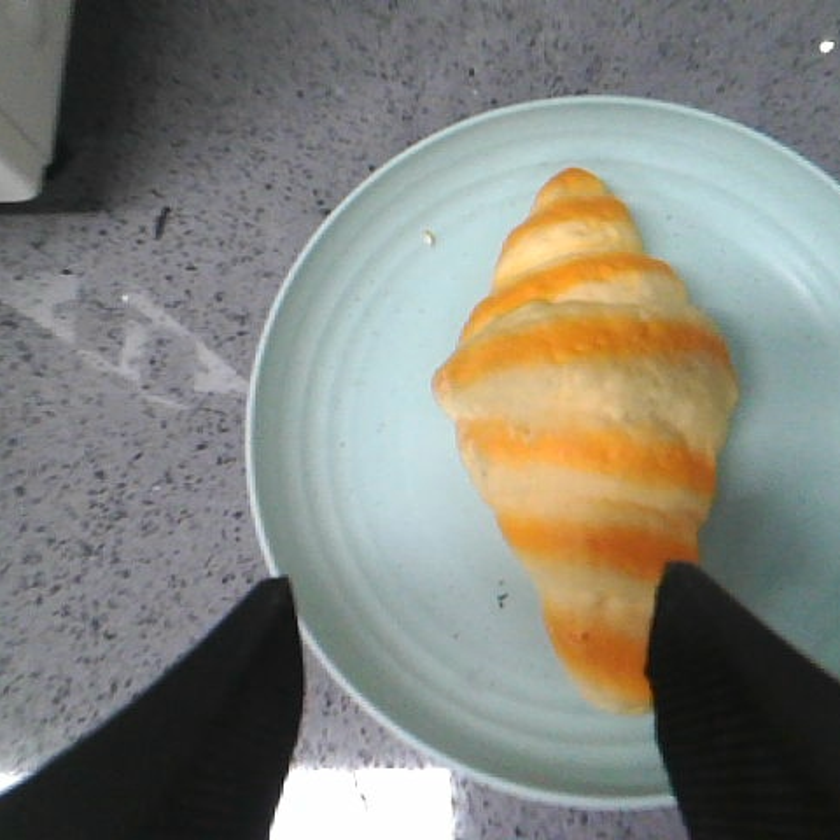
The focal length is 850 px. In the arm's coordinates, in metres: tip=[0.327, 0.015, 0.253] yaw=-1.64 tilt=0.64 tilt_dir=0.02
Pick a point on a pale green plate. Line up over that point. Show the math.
Pale green plate: pixel (833, 529)
Where the gripper would land: (517, 638)
Gap right in the picture ≈ 0.095 m
Gap up in the picture ≈ 0.029 m
Picture right, in the arm's axes = (cos(yaw), sin(yaw)) = (cos(-1.64), sin(-1.64)) = (-0.069, -0.998)
Picture up, in the arm's axes = (-sin(yaw), cos(yaw)) = (0.998, -0.069)
Move = gap right × picture right + gap up × picture up = 0.095 × (-0.069, -0.998) + 0.029 × (0.998, -0.069) = (0.022, -0.097) m
Target = tip + move = (0.327, 0.015) + (0.022, -0.097) = (0.349, -0.082) m
Distance to move = √(0.022² + (-0.097)²) = 0.099 m
Already lined up (within 0.02 m)? 0.099 ≥ 0.02, so no
